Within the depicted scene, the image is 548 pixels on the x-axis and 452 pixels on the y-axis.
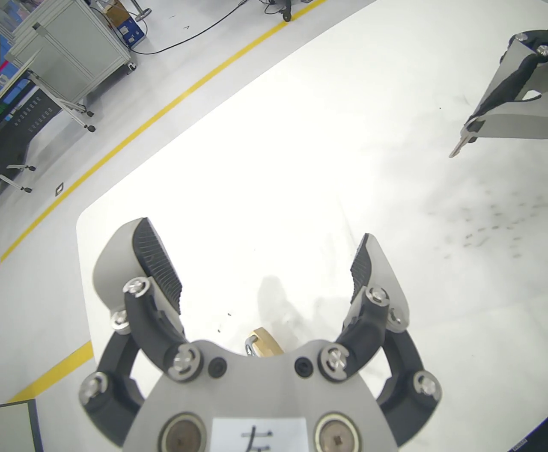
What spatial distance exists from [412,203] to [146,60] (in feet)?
10.343

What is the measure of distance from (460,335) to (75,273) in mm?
2013

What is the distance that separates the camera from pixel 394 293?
0.090 metres

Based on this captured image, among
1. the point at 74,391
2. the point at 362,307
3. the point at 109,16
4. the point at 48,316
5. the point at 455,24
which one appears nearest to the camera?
the point at 362,307

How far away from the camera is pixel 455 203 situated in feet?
0.720

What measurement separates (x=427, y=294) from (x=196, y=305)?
0.893ft

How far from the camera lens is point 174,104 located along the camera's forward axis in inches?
66.83

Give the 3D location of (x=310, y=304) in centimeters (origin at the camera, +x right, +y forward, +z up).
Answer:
(5.1, 23.4, -9.1)

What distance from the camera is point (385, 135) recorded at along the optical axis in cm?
27.2

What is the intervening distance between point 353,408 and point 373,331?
0.029 metres

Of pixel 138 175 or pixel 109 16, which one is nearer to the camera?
pixel 138 175

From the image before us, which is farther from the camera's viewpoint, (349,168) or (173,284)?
(349,168)

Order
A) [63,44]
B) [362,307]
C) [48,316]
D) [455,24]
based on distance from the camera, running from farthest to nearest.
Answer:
[63,44]
[48,316]
[455,24]
[362,307]

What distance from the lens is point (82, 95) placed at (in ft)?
7.121

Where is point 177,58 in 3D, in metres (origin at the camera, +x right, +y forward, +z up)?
(-0.899, 1.984, 1.703)

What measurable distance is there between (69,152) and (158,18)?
2.292 metres

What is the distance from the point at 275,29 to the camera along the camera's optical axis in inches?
64.22

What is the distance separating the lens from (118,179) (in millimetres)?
1588

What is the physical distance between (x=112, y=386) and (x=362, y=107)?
38.1 centimetres

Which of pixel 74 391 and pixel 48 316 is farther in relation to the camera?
pixel 48 316

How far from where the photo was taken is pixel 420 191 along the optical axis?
23.6cm

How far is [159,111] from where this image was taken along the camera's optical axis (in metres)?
1.735

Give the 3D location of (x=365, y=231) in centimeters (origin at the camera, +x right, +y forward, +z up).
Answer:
(11.8, 24.0, -0.7)
